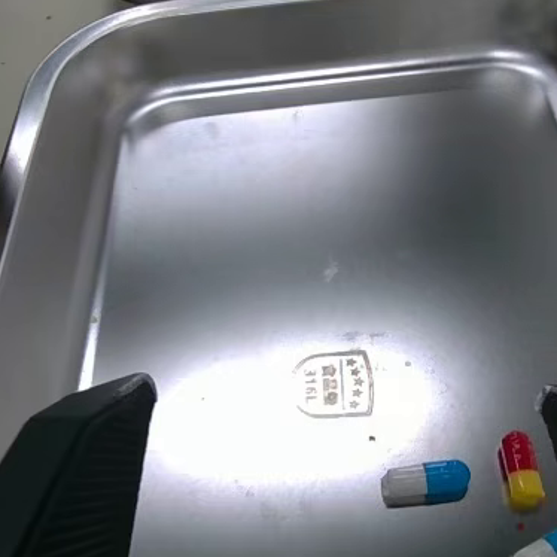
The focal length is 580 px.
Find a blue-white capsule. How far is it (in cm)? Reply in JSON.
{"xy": [434, 481], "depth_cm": 14.6}
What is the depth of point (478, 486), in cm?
14.7
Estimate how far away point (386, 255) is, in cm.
18.4
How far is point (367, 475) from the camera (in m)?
0.151
